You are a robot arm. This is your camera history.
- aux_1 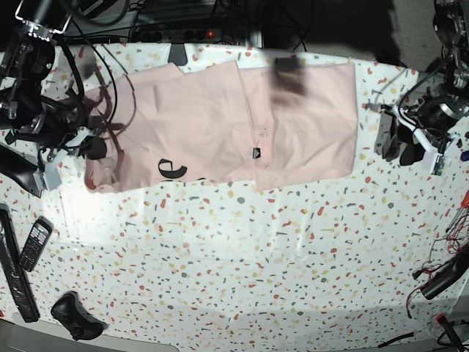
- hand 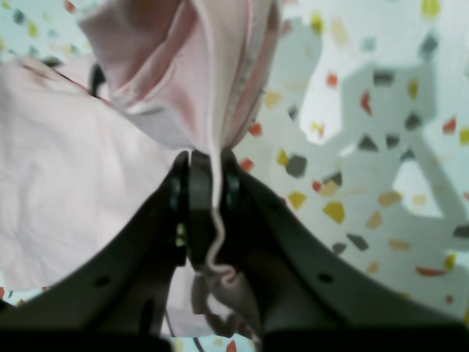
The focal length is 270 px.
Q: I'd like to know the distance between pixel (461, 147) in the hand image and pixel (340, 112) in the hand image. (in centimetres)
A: Looks like 7 centimetres.
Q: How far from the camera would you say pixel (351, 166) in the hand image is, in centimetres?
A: Around 18 centimetres.
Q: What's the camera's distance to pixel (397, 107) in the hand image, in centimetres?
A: Roughly 18 centimetres from the viewpoint.
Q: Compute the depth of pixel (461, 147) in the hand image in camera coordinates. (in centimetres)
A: Maybe 17 centimetres.
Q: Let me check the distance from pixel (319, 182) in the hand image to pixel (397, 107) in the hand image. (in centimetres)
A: That's roughly 7 centimetres.
